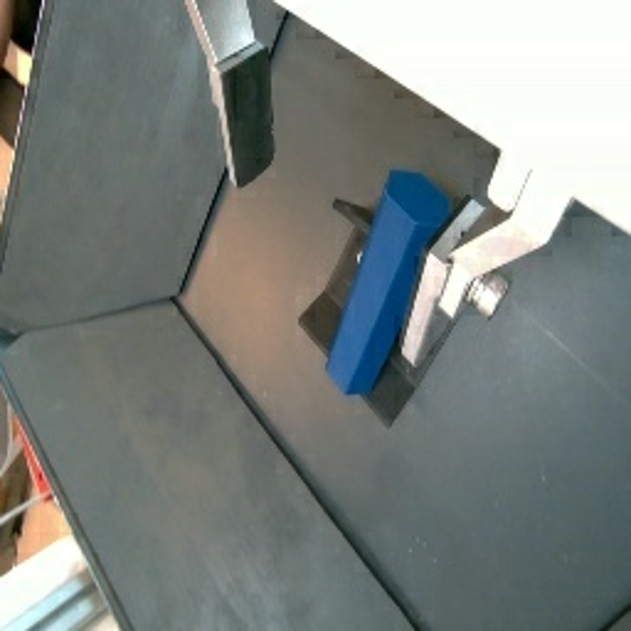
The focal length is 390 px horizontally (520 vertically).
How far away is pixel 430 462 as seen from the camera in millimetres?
375

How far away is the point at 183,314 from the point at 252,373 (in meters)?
0.127

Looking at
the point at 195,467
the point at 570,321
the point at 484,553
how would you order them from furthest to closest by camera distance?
1. the point at 195,467
2. the point at 484,553
3. the point at 570,321

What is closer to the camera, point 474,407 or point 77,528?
point 474,407

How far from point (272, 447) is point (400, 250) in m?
0.264

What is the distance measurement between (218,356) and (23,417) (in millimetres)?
235

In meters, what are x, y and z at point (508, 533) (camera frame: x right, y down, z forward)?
(0.181, 0.148, 0.344)

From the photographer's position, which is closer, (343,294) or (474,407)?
(474,407)

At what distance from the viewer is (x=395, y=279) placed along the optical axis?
0.887 feet

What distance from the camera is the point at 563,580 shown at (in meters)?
0.326

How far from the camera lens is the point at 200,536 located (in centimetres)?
41.4

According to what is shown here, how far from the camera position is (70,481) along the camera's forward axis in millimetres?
434

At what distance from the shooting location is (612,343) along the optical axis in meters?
0.298

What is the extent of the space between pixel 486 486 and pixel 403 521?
0.089 m

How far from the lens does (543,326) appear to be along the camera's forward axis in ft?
1.050

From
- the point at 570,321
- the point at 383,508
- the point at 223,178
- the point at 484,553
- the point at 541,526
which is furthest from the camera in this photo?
the point at 223,178

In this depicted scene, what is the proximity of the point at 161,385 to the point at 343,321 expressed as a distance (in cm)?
27.2

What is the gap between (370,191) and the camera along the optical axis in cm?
38.4

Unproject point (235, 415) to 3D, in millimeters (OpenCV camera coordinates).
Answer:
(-88, 91, 464)

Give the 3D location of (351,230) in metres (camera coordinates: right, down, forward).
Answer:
(0.044, -0.066, 0.397)

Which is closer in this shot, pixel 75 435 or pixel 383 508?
pixel 383 508

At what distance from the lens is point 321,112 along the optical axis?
40.3cm

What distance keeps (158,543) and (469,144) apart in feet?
1.415
